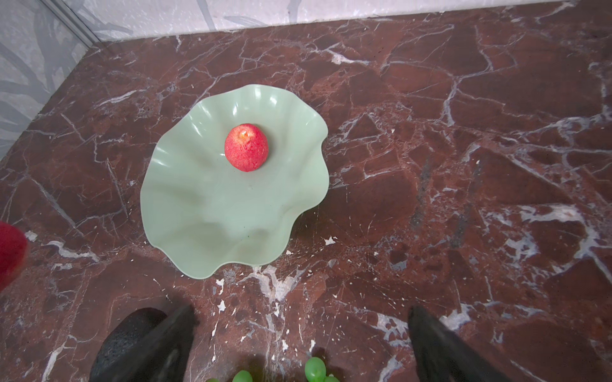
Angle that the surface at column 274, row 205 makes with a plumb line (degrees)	86 deg
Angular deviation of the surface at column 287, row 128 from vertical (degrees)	38 deg
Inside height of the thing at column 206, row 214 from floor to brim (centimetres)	5.9 centimetres
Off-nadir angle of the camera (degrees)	26 deg
